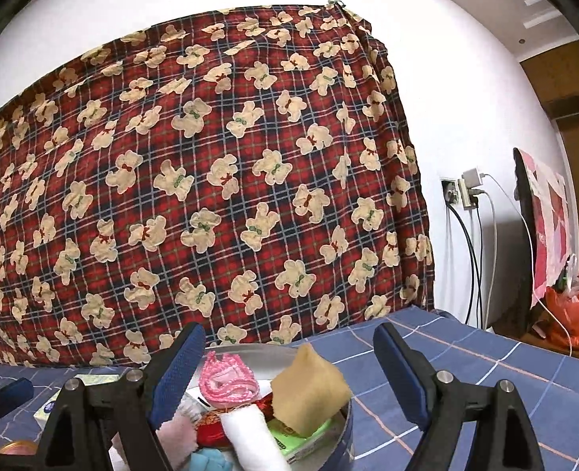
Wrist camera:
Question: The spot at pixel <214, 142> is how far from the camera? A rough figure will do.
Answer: About 41 centimetres.

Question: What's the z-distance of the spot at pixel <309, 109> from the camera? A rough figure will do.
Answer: About 47 centimetres.

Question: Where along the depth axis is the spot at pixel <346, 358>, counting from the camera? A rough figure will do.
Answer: About 35 centimetres.

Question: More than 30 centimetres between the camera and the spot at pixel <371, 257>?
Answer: Yes.

